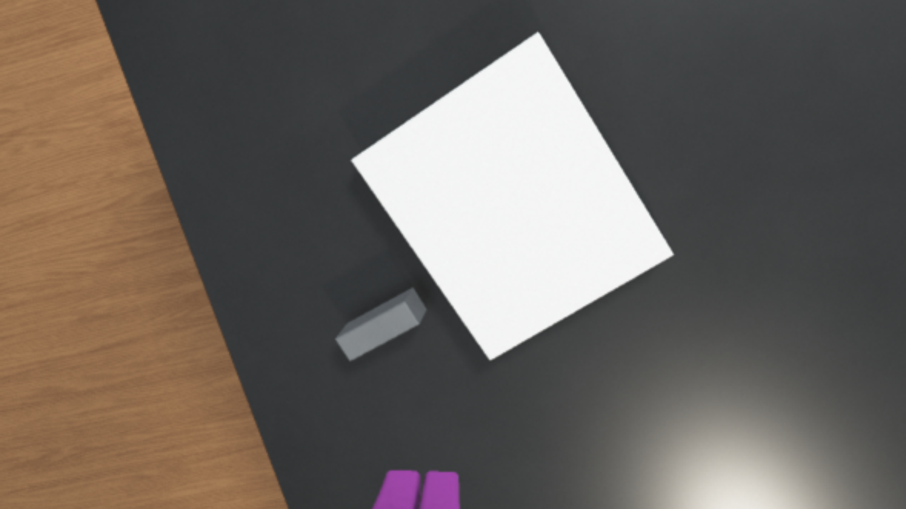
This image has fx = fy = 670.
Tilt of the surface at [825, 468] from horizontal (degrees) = 0
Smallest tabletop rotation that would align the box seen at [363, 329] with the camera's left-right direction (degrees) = 31
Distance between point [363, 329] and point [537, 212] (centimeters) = 13
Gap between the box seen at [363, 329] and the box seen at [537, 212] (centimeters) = 2
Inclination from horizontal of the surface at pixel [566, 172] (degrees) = 0
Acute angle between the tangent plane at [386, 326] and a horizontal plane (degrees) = 0
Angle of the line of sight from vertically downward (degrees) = 17
